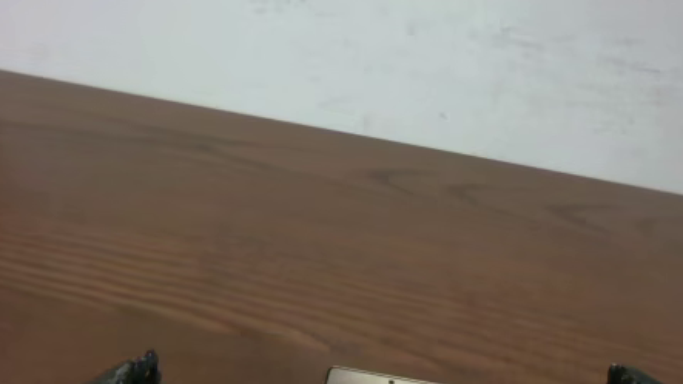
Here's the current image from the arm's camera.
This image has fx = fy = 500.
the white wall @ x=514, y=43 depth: 55 centimeters
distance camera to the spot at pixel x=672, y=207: 56 centimeters
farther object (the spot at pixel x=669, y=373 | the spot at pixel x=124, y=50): The spot at pixel x=124, y=50
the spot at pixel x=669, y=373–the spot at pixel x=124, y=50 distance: 65 centimeters
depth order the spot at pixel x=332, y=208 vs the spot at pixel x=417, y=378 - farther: The spot at pixel x=332, y=208
